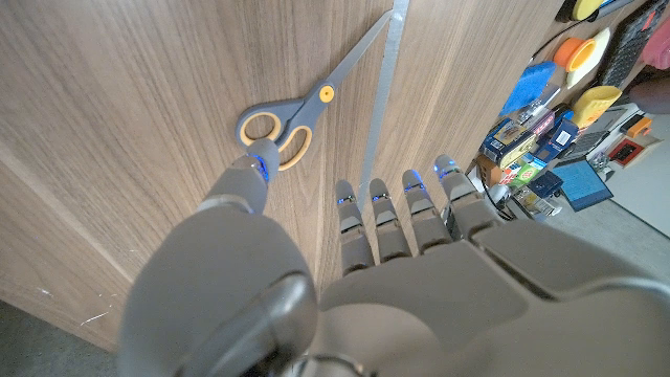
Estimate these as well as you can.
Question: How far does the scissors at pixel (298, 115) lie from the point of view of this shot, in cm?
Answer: Approximately 25.2cm.

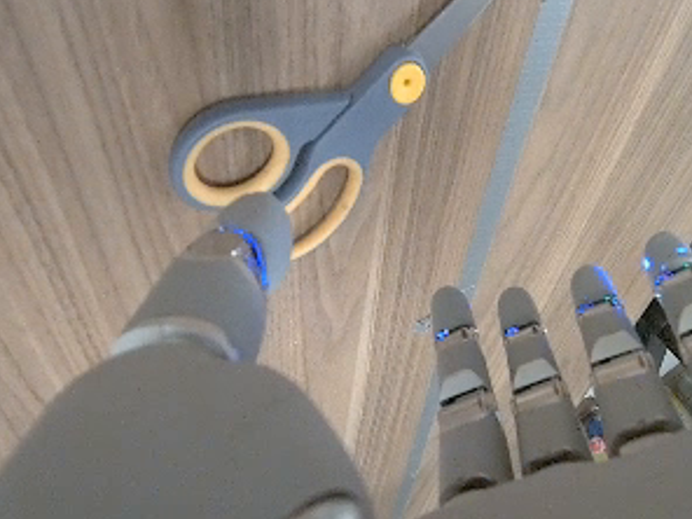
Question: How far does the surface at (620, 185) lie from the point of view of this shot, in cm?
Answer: Approximately 36.0cm.

